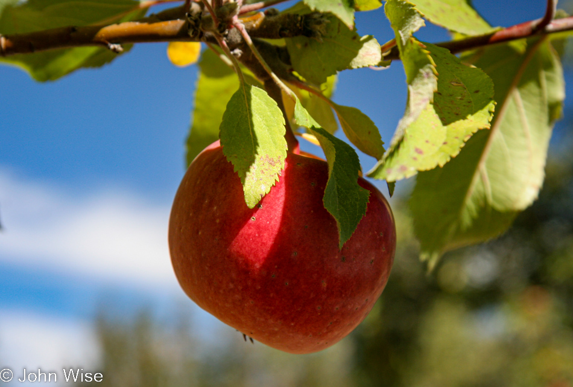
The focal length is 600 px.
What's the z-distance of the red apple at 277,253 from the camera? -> 6.7 in
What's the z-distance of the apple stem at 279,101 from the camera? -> 7.7 in
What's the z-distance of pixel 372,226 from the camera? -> 7.0 in
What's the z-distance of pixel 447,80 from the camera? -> 5.9 in
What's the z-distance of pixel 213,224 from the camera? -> 6.8 in
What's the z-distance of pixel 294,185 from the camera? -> 6.8 in
